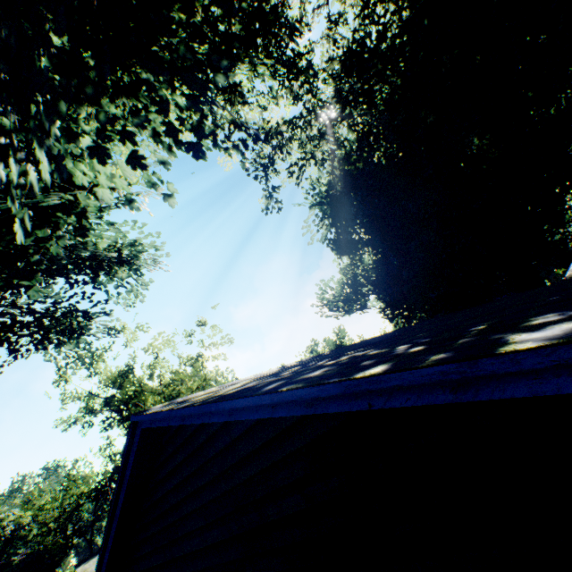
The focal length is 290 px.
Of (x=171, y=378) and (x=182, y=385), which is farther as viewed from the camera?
(x=182, y=385)

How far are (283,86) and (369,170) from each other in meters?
6.89

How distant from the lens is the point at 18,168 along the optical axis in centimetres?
442

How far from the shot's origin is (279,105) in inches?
503

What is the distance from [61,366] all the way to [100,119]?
76.6 feet

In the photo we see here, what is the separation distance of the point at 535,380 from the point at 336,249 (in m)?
17.2

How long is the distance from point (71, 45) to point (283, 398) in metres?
6.45

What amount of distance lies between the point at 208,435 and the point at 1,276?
44.2ft

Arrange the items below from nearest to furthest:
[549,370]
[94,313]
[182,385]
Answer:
[549,370]
[94,313]
[182,385]

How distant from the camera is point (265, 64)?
927 cm

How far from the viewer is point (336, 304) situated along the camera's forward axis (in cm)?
1992

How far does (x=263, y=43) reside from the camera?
29.7 ft

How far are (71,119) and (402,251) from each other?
19494mm

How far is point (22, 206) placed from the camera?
449 cm

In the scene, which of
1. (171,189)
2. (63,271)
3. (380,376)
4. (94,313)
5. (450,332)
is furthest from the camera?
(94,313)

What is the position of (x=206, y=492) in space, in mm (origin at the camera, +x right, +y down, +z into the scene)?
(-1136, 2939, 4062)

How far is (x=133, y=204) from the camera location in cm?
655

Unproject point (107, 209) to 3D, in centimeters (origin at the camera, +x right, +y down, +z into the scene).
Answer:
(-1285, -551, 2061)

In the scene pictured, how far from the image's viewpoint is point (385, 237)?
1627 cm

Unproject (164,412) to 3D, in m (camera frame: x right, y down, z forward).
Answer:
(-1.49, 1.56, 3.53)

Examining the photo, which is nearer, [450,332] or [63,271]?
[450,332]

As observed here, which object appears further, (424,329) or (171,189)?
(171,189)

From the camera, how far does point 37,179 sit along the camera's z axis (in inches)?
164
